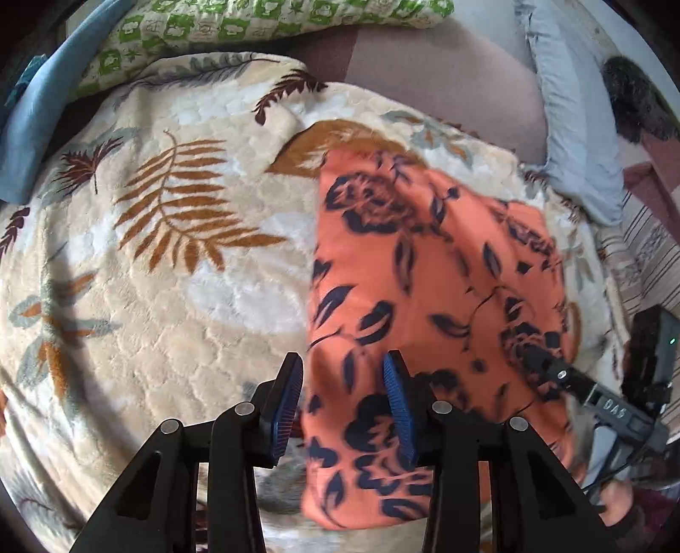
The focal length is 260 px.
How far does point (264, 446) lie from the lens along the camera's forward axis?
6.5 centimetres

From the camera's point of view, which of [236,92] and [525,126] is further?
[525,126]

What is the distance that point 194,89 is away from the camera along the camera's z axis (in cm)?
25.6

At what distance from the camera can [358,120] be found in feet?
1.048

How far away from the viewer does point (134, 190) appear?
18.7cm

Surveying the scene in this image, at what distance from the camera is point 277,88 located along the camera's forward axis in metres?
0.276

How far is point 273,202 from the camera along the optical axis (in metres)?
0.230

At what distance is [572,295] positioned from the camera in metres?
0.353

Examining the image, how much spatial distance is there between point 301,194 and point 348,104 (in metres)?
0.202

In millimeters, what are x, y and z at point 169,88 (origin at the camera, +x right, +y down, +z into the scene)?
(-251, -286, 243)

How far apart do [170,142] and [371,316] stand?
0.925 feet

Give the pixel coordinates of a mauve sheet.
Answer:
[442, 76]

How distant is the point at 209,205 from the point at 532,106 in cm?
62.2

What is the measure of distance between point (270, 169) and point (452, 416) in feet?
0.839

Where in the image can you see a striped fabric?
(655, 264)

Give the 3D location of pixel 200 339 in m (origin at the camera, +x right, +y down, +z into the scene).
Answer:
(-0.102, 0.036, 0.170)

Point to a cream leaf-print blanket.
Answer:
[178,272]

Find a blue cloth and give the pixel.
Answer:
(38, 111)

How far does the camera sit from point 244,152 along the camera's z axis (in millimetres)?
244

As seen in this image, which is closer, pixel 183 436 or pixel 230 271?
pixel 183 436

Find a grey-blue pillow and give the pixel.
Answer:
(578, 127)

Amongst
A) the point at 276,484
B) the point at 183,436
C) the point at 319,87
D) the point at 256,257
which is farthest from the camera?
the point at 319,87
